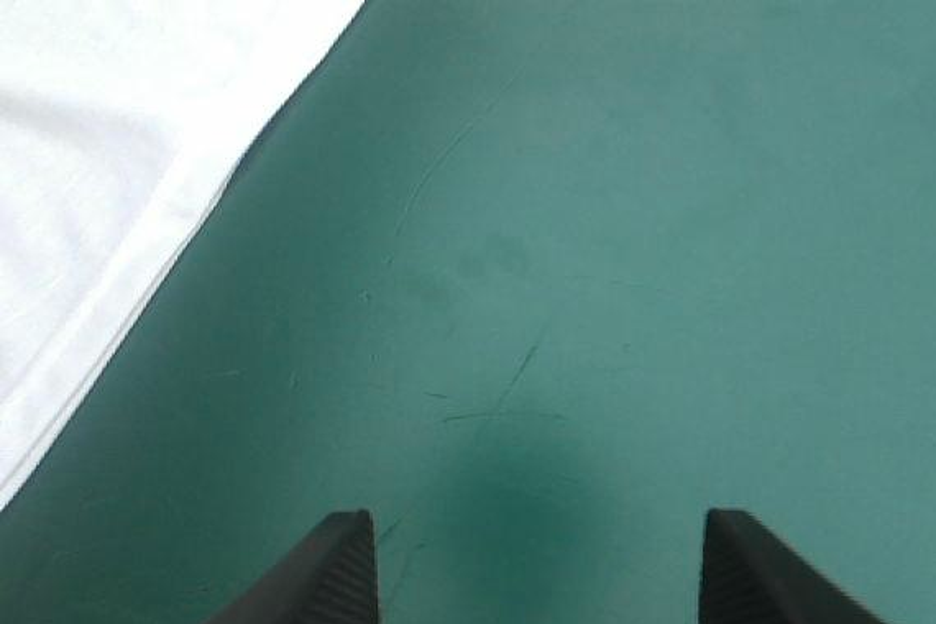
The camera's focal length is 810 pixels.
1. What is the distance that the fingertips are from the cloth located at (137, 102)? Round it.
Close to 0.29 metres.
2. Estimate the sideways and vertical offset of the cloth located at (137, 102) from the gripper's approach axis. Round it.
Move 0.16 metres to the left and 0.05 metres up.
